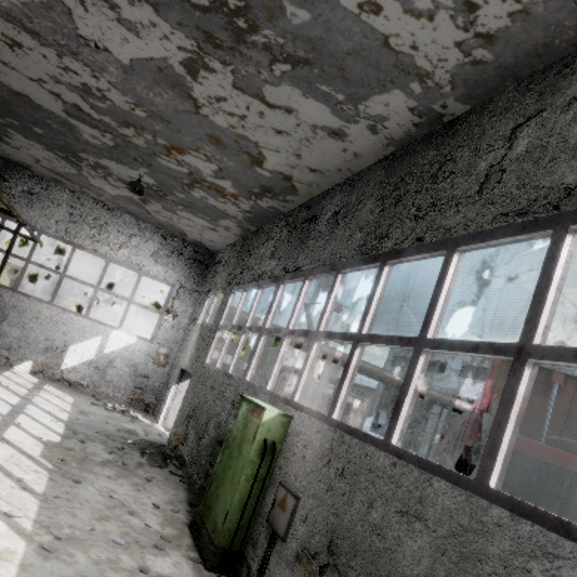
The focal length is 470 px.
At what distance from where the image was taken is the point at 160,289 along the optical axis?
2367 centimetres

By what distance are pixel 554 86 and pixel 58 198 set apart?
53.5 ft

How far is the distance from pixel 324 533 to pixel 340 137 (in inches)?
230

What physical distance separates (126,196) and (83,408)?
7048 millimetres

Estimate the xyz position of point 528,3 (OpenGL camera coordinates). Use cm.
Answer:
(214, 257, -479)

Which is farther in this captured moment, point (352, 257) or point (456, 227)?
point (352, 257)

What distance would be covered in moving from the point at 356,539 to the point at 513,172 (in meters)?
4.03

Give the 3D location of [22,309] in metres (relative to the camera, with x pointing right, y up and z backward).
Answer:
(-9.71, -0.77, -16.24)

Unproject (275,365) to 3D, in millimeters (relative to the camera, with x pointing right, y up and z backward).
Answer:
(-295, -1452, -8755)

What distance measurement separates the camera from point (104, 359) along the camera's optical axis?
17217 mm

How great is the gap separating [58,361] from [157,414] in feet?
13.8

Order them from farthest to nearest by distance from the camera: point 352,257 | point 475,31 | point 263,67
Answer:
point 352,257 → point 263,67 → point 475,31

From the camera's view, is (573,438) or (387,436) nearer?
(387,436)

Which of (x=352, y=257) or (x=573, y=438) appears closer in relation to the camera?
(x=352, y=257)

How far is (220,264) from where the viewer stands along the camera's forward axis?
17.1 meters

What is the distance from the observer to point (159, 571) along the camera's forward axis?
19.4 feet

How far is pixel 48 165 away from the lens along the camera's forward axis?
1508cm

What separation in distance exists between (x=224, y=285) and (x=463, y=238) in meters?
10.4

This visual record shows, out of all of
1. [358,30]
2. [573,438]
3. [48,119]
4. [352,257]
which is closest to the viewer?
[358,30]

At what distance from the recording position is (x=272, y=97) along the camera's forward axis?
7.45m

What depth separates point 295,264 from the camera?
9.83m

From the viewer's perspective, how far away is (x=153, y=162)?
38.4 feet

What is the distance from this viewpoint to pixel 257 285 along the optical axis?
11.9 m
